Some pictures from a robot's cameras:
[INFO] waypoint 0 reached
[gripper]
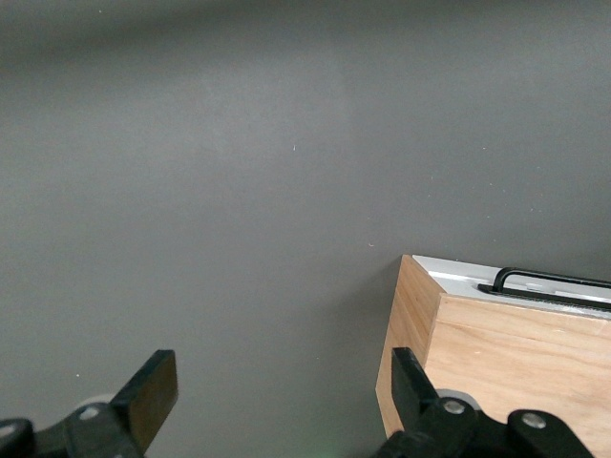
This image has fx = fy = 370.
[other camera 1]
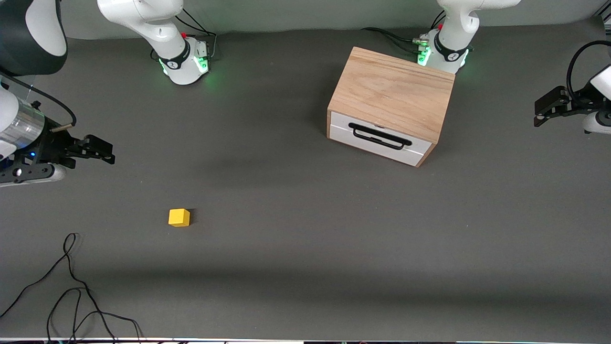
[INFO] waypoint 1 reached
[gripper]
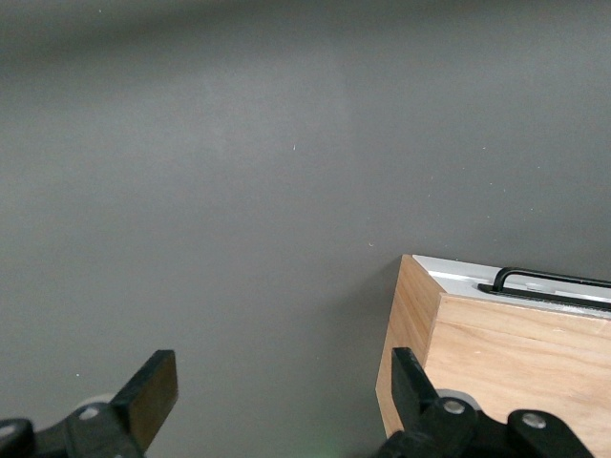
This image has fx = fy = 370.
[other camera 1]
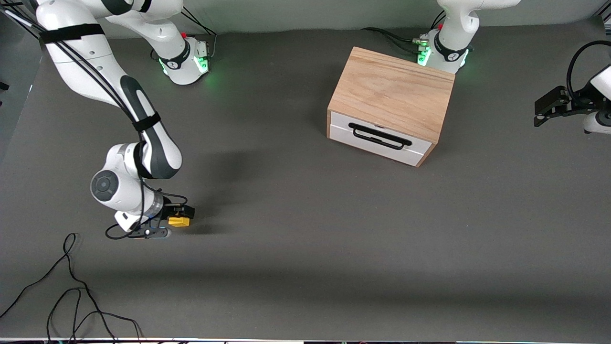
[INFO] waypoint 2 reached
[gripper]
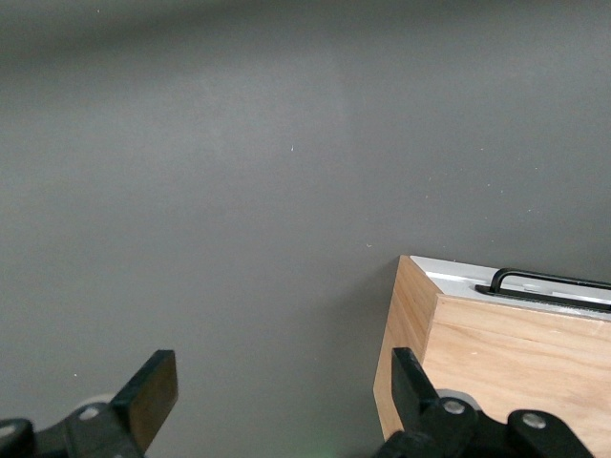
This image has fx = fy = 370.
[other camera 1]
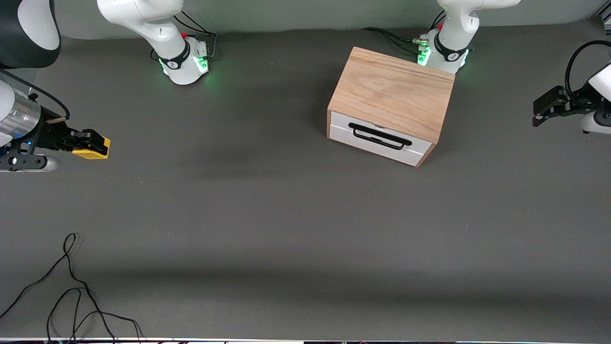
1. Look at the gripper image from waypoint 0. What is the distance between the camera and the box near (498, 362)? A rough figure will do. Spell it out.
Forty-three centimetres
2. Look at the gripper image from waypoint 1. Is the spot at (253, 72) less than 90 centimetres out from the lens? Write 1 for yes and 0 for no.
1
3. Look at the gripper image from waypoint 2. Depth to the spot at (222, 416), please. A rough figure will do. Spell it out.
Sixty-nine centimetres
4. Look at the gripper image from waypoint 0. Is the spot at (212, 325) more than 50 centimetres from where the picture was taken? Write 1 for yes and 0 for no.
1
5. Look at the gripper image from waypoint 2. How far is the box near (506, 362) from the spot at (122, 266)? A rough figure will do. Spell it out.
Sixty centimetres
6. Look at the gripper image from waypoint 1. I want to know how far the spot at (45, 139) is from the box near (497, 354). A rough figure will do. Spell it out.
Seventy-five centimetres
